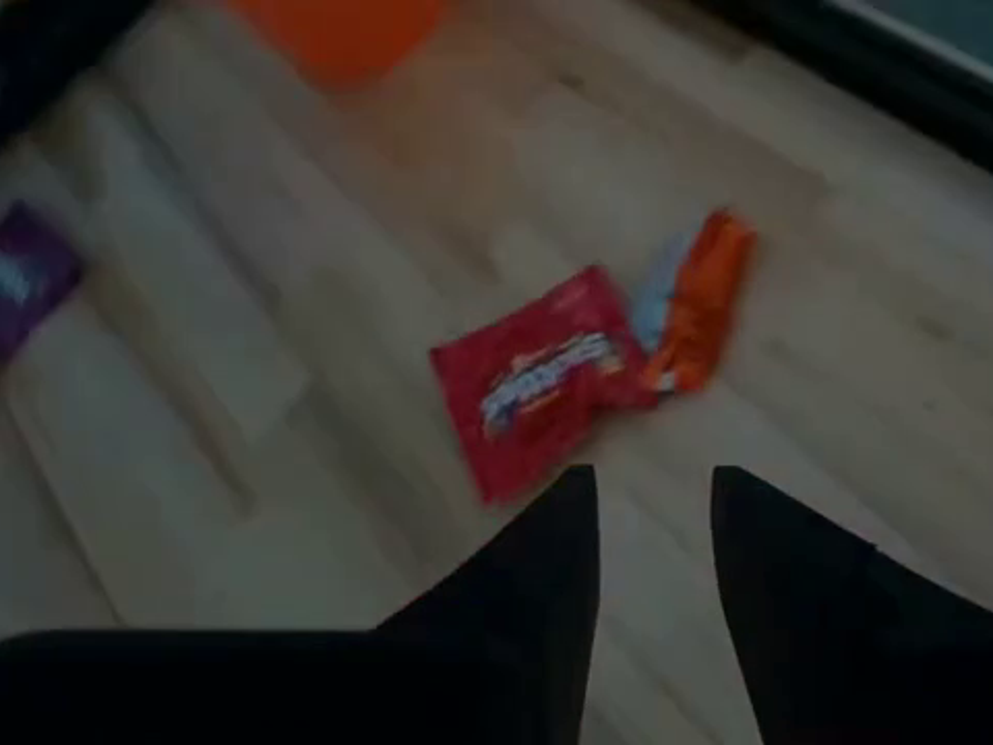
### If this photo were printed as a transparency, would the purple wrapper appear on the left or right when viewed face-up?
Left

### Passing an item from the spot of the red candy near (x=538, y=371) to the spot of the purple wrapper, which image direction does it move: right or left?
Left

